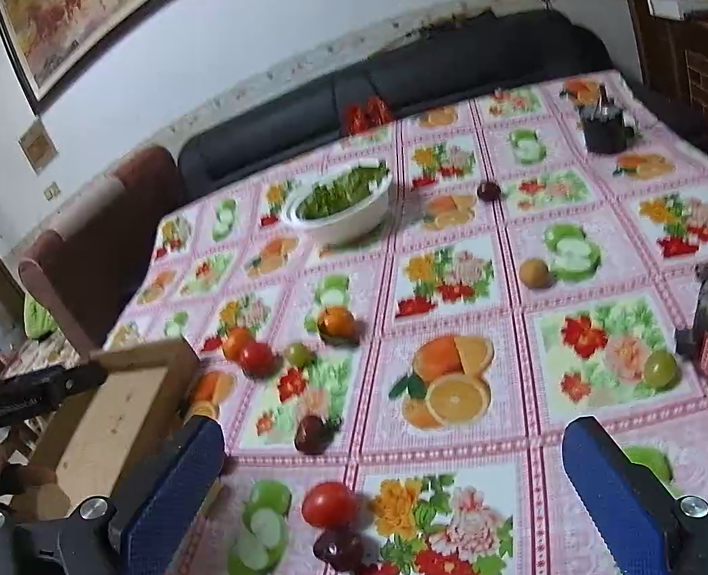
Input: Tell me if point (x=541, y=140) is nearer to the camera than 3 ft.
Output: yes
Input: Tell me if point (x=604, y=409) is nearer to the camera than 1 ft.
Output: yes
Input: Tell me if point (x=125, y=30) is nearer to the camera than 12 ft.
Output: yes
